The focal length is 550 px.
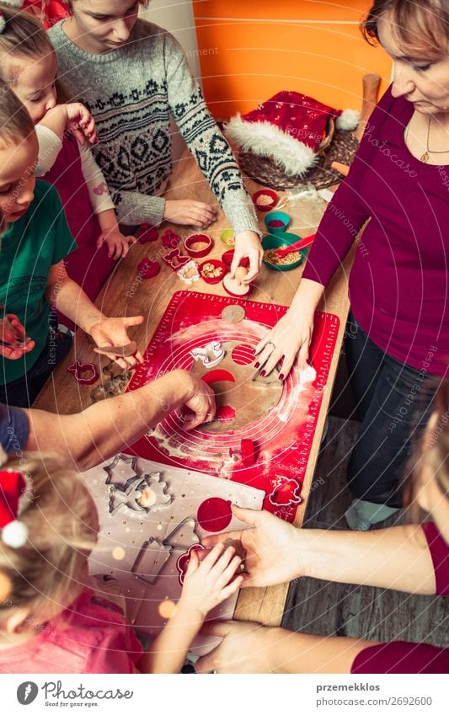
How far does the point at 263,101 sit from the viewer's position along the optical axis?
5.41 feet

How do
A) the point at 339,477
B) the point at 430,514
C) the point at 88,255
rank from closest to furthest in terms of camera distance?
the point at 430,514 < the point at 88,255 < the point at 339,477

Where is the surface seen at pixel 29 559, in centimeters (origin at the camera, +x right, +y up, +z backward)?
(-21, -22, -60)

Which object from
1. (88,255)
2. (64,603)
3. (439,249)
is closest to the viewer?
(64,603)

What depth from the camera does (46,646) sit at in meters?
0.60

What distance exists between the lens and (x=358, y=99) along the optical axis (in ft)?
5.25

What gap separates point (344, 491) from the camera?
1313mm

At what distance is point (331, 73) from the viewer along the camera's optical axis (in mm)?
1568

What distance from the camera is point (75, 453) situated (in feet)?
2.41

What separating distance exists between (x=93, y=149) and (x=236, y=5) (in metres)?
0.74

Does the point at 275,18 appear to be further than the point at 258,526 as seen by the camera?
Yes

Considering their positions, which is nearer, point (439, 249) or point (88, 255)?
point (439, 249)

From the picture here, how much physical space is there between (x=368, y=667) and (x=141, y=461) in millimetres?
392

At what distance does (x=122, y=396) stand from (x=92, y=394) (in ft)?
0.31

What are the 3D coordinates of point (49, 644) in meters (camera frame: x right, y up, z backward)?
(-0.19, -0.32, -0.60)

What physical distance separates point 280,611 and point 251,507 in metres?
0.14

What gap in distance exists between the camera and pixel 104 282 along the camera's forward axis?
103 cm

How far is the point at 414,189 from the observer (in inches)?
34.2

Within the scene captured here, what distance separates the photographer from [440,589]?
695mm

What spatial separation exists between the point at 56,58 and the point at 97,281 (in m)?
0.37

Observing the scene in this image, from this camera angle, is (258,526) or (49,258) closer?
(258,526)

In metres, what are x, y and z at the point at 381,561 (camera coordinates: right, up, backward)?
(0.20, -0.26, -0.71)

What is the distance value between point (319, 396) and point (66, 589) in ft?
1.51
